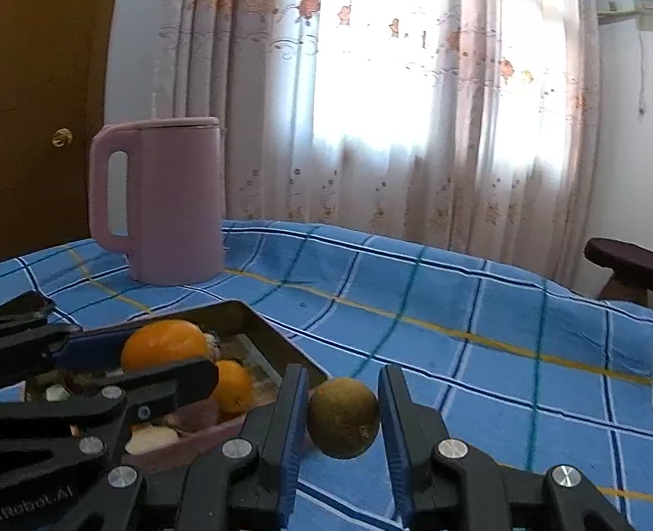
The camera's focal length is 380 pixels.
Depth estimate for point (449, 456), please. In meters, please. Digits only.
0.073
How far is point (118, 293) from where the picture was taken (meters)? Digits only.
0.425
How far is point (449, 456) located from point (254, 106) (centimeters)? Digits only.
110.8
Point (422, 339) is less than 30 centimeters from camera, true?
no
